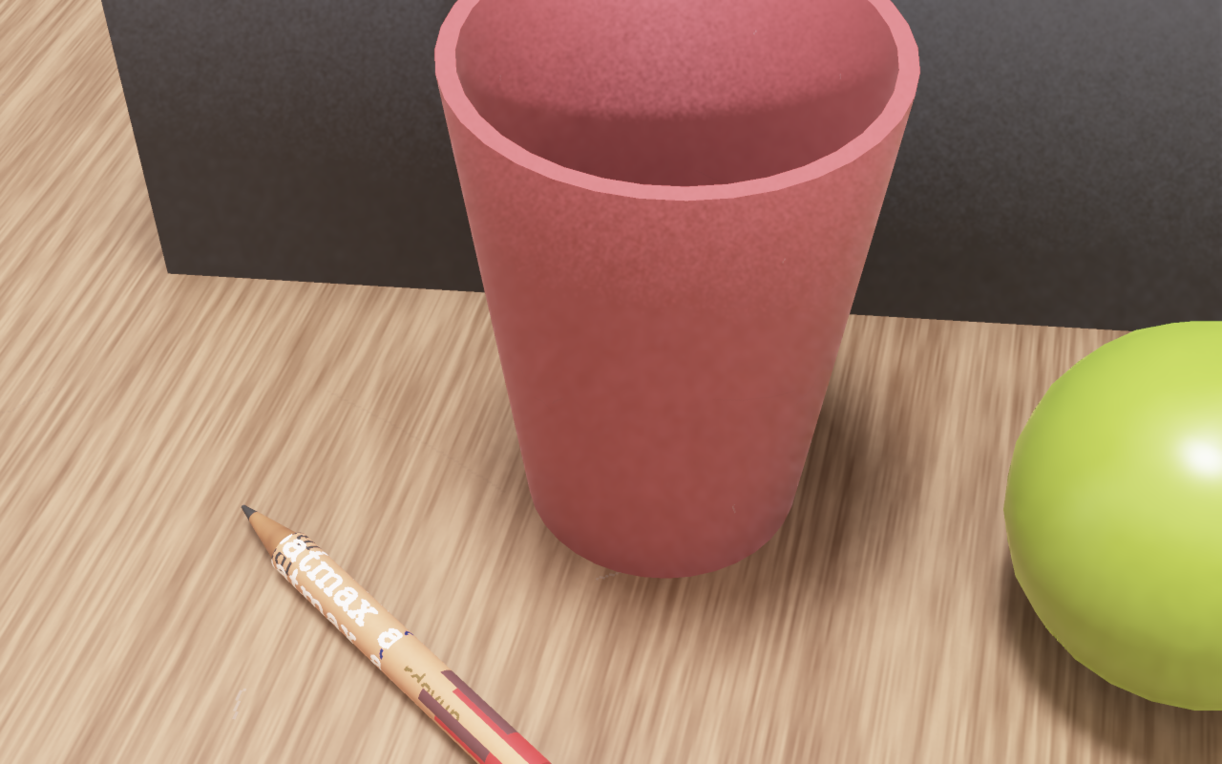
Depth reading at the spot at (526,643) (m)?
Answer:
0.284 m
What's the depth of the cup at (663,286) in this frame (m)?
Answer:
0.235 m
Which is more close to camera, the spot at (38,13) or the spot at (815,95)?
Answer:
The spot at (815,95)
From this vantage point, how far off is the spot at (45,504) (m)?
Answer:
0.306 m
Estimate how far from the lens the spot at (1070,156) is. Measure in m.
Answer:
0.310 m
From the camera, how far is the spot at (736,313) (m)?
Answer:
0.241 m
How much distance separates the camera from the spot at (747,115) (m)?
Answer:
0.286 m
